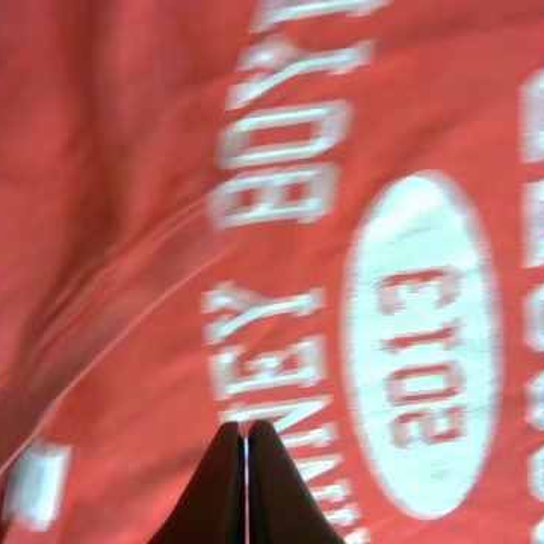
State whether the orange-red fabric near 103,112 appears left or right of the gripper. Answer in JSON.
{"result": "left"}
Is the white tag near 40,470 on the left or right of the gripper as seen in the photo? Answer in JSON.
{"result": "left"}
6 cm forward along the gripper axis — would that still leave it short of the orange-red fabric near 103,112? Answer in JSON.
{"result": true}
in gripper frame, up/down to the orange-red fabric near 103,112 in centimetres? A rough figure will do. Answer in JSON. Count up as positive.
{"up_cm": 5}
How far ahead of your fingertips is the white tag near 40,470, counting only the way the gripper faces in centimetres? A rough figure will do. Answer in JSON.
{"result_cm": 8}
